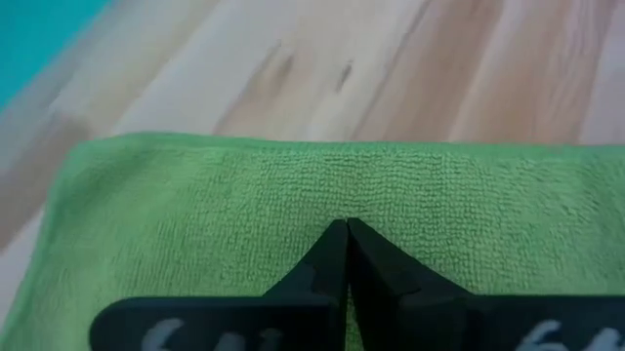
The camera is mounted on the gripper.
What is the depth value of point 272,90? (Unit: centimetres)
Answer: 13.0
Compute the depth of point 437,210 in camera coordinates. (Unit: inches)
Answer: 4.2
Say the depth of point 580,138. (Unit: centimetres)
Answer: 11.2
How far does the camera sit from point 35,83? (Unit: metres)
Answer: 0.141
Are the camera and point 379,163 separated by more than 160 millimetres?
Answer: Nope
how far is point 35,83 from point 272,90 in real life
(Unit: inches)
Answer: 4.3
